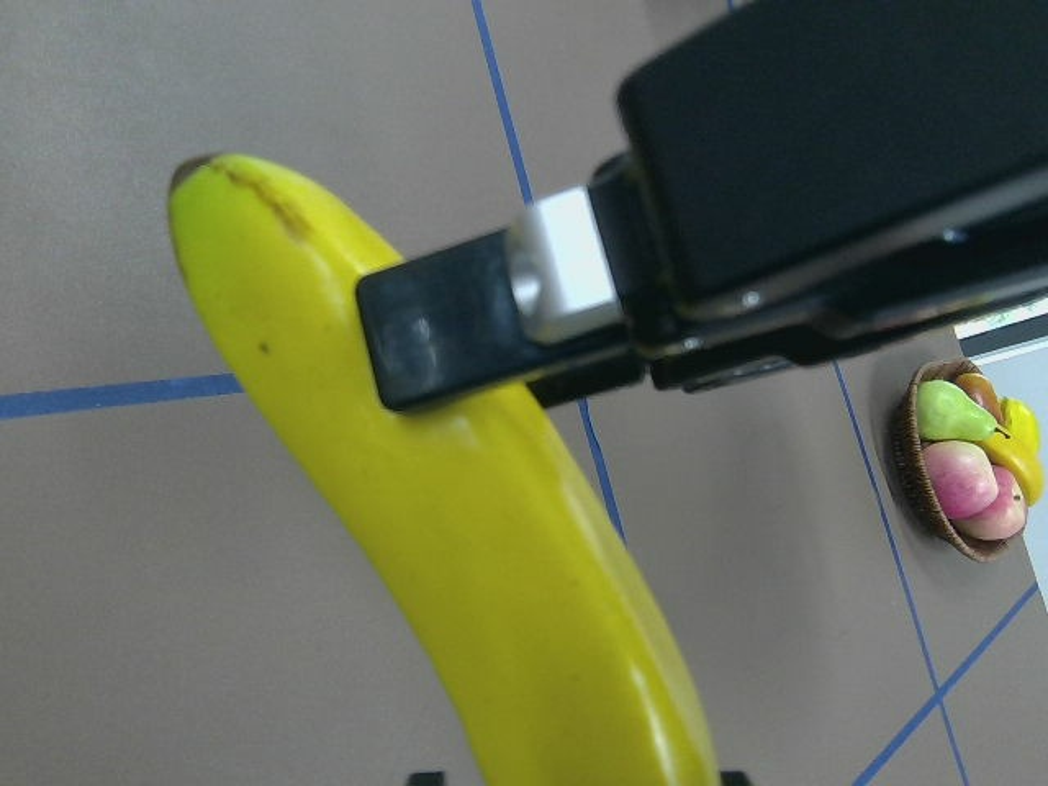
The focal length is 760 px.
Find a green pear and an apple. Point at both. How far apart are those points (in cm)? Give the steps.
Green pear: pixel (947, 416), depth: about 88.4 cm
Apple: pixel (1002, 519), depth: about 89.8 cm
Gap in the image plane: about 14.4 cm
Depth gap = 89.8 - 88.4 = 1.4 cm
Straight-line distance = sqrt(gap in the image plane^2 + depth gap^2) = sqrt(14.4^2 + 1.4^2) = 14.5 cm
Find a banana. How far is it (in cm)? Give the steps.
Pixel: (467, 503)
Edges: (353, 535), (545, 415)
Size in pixels = sqrt((545 - 353)^2 + (535 - 415)^2) = 226 px
Real size: about 3.8 cm
Depth = focal length * real size / size in pixels = 760 * 3.8 / 226 = 12.8 cm
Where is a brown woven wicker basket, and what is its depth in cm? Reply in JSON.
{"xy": [914, 482], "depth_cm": 84.3}
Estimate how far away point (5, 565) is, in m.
0.294
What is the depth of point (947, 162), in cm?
7.4
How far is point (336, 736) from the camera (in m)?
0.362
